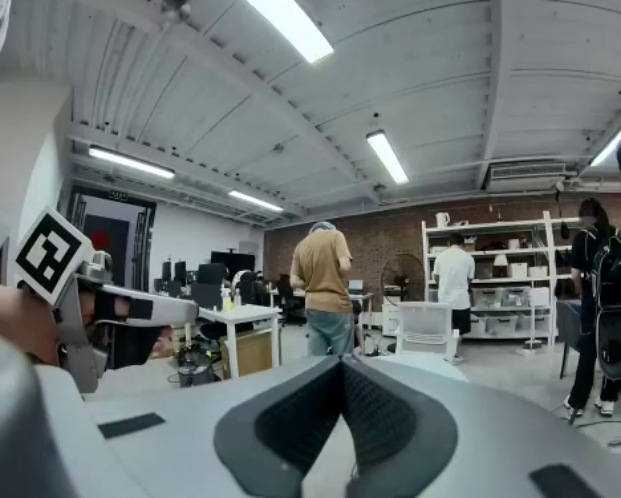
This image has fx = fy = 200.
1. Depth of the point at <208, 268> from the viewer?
It's about 225 cm away.
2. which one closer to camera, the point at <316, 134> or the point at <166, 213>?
The point at <316, 134>, I think.
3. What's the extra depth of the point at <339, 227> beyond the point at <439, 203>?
About 135 cm further away.
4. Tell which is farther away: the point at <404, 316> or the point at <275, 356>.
The point at <275, 356> is further.
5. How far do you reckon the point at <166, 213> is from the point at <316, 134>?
Roughly 401 cm.
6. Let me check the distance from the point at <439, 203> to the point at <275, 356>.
Close to 381 cm.
